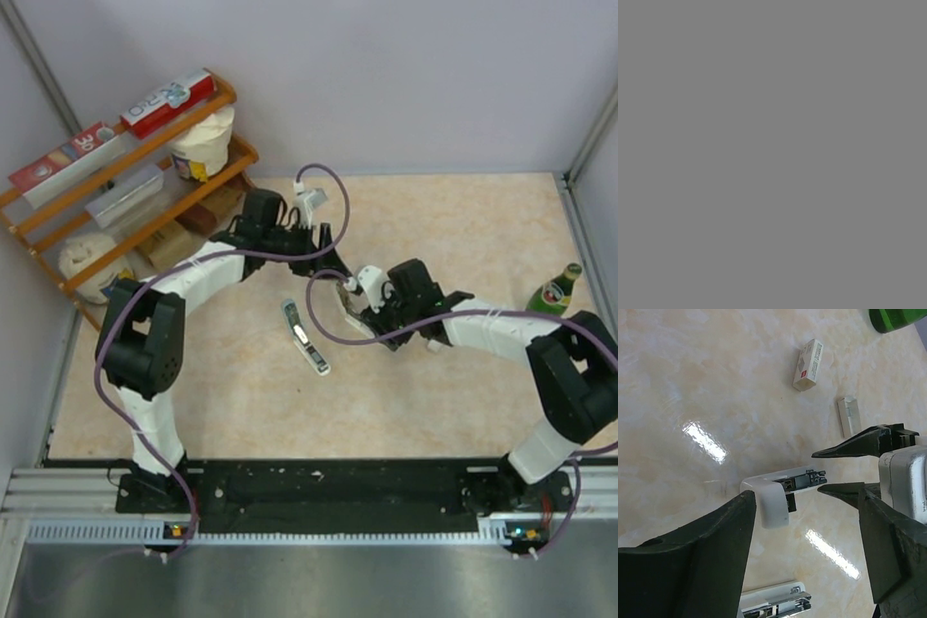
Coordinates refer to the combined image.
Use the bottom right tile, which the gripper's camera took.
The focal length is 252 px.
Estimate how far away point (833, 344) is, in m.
0.365
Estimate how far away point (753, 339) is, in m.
0.279
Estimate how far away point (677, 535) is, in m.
0.081
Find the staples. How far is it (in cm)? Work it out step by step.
Location: (808, 366)
Opposite edges: (802, 390), (814, 339)
Apparent size = sqrt((814 - 802)^2 + (390 - 339)^2) = 52 px
Actual size: about 6.1 cm
Distance from the camera = focal length * actual size / apparent size = 252 * 6.1 / 52 = 29.6 cm
